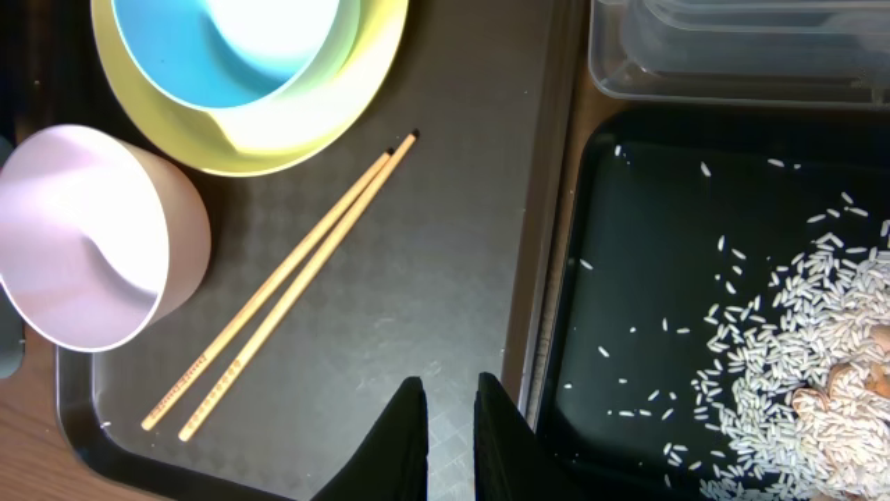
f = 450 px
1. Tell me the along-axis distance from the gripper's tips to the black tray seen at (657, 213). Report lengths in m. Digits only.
0.131
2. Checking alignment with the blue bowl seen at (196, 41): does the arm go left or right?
left
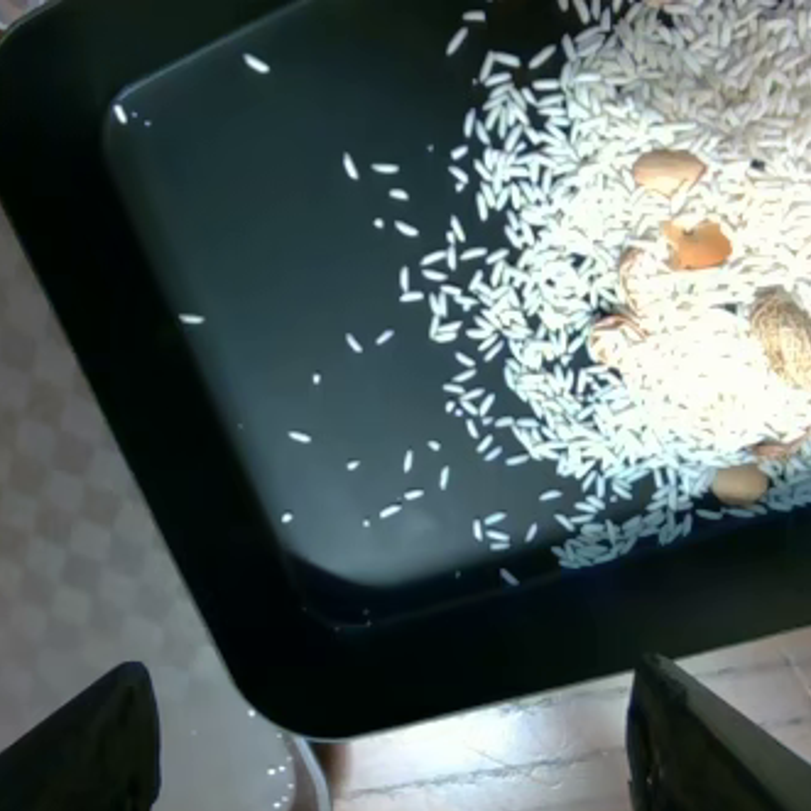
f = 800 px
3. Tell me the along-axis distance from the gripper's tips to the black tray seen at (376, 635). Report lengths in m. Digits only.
0.122
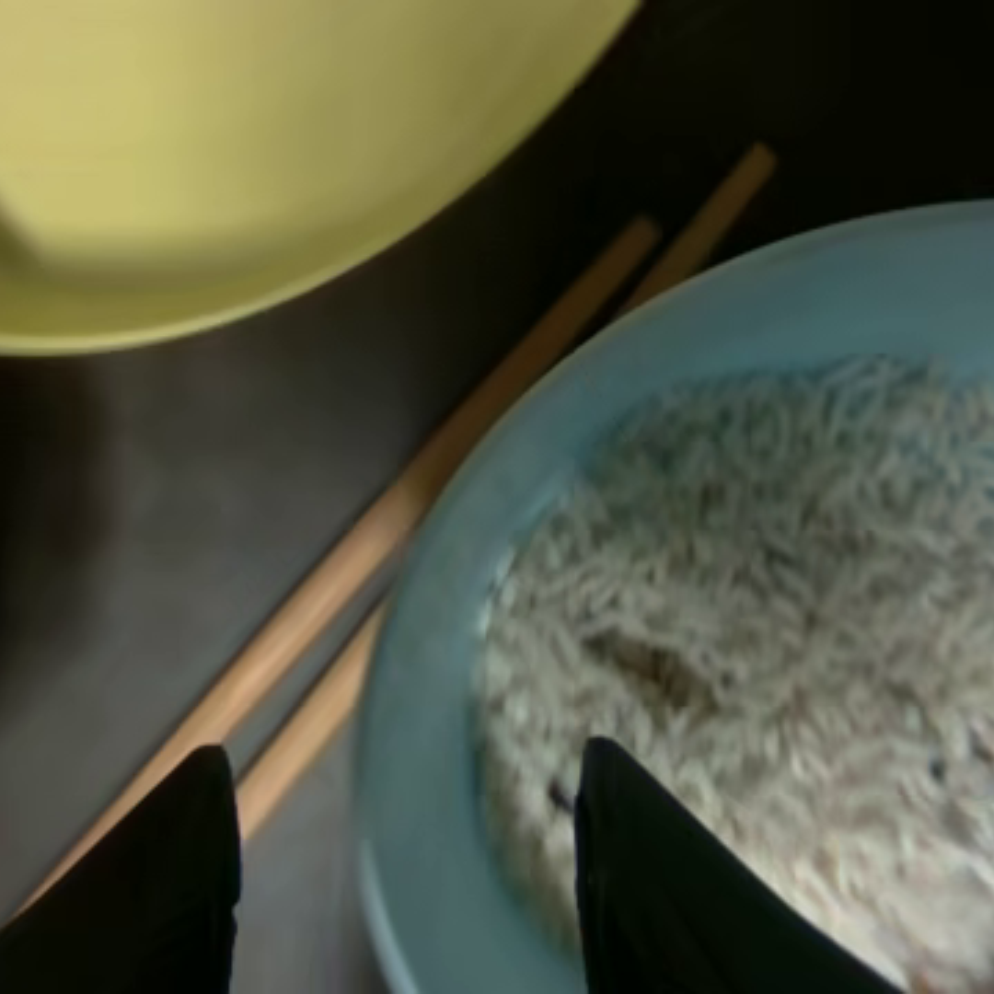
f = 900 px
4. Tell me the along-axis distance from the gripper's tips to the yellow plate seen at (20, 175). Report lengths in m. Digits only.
0.076
